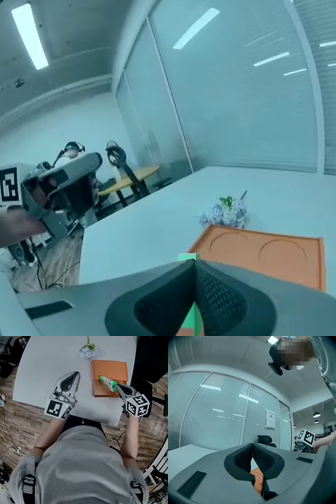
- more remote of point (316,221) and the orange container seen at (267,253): point (316,221)
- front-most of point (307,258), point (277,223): point (307,258)
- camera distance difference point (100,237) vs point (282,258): 44.5 cm
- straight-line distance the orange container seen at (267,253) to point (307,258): 6.8 cm
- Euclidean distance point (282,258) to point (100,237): 69.7 cm
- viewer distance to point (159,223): 54.4 cm
